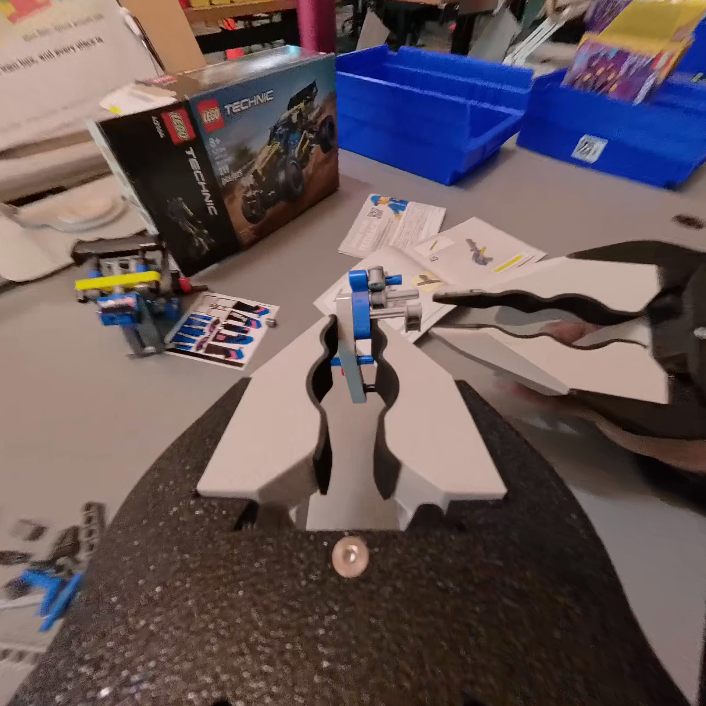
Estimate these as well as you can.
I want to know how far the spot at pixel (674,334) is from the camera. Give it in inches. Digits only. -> 5.4
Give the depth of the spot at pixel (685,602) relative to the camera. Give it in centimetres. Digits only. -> 16.6
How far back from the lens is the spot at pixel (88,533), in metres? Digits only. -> 0.175
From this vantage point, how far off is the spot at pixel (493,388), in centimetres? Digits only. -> 24.6
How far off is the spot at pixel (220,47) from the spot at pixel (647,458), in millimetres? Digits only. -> 2085
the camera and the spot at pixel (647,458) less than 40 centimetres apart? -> yes
